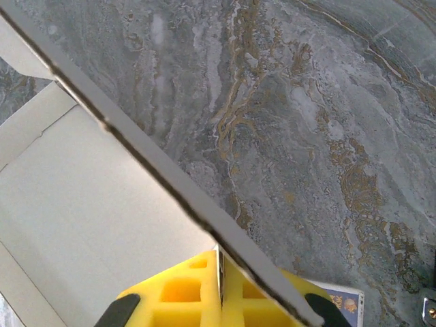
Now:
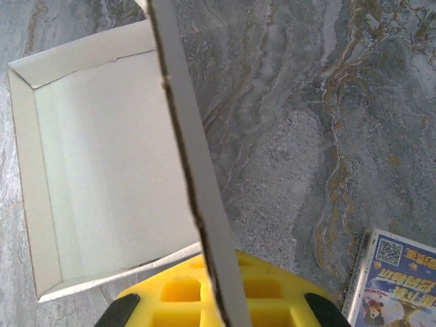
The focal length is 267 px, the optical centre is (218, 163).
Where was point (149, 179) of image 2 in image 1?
[59, 259]
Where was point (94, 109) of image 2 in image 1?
out of view
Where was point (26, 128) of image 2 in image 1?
out of view
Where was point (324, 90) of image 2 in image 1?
[216, 137]
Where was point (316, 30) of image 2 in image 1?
[201, 76]
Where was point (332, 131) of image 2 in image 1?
[229, 177]
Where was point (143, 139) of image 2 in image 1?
[48, 218]
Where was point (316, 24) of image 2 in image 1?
[200, 69]
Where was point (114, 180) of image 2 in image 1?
[23, 267]
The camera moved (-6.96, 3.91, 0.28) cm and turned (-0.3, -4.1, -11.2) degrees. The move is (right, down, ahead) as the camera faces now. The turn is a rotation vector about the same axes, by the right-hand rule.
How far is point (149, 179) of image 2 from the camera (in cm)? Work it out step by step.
Same point in image 1: (59, 259)
Lens distortion: small
With the camera's turn undone = (59, 259) rotated by (0.3, 4.1, 11.2) degrees = (69, 224)
Disparity in x = 69 - 149 = -80 px
Pixels from centre = 69 - 218 = -149 px
Depth = (focal length * move right - pixels from centre * move ahead) / disparity = (267 * (-6.96) - (-149) * 0.28) / (-80) = (-1858.32 - (-41.72)) / (-80) = -1816.6 / (-80) = 22.7 cm
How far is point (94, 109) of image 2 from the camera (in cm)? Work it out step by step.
Same point in image 1: out of view, so can't triangulate
Depth by eye: about 24.3 cm
